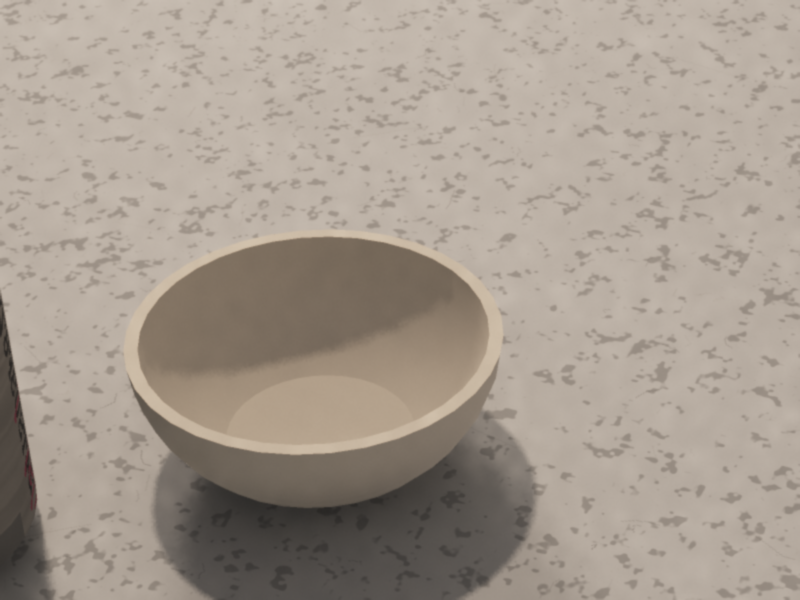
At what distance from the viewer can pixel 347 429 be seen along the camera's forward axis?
1.463 ft

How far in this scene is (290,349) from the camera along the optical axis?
1.524 ft

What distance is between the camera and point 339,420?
0.449 m

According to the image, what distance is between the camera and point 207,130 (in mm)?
566

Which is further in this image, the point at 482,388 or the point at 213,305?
the point at 213,305

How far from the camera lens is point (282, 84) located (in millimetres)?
586

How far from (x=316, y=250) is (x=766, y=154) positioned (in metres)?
0.149

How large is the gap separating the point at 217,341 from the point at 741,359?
124mm

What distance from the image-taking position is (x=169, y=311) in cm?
44.6

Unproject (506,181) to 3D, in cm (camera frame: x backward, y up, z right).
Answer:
(-53.8, 3.2, 2.9)

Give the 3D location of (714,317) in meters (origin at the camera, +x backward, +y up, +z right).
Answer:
(-0.483, -0.004, 0.077)

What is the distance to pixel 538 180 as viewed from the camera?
53.8 cm

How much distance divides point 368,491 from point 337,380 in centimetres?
5.5

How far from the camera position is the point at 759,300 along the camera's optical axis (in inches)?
19.24

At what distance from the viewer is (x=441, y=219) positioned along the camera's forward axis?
523mm

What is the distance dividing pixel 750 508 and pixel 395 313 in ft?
0.308

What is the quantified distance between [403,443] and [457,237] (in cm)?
12.5

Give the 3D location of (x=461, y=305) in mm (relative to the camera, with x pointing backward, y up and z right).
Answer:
(-447, -1, 14)

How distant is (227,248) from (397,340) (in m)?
0.045
